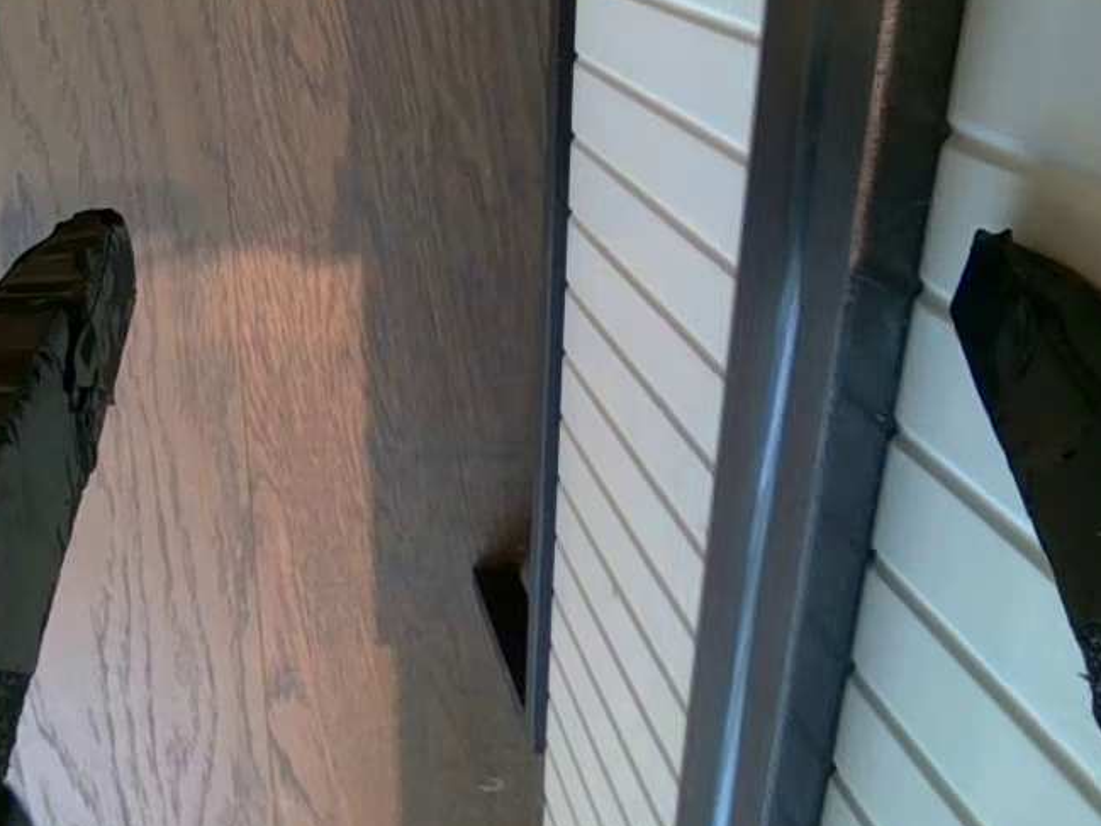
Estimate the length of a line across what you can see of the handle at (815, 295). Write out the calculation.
True size ≈ 2.5 cm
Edges: (735, 287), (911, 306)
Size in the image = √((911 - 735)² + (306 - 287)²) = 177 px
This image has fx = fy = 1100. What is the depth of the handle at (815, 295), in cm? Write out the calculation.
Depth = focal length · true size / size in the image = 1100 · 2.5 / 177 = 15.5 cm
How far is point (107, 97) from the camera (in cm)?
37.9
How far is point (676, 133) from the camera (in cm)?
21.7
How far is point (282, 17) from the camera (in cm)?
38.0
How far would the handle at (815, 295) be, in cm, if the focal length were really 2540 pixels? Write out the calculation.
Depth = focal length · true size / size in the image = 2540 · 2.5 / 177 = 35.9 cm
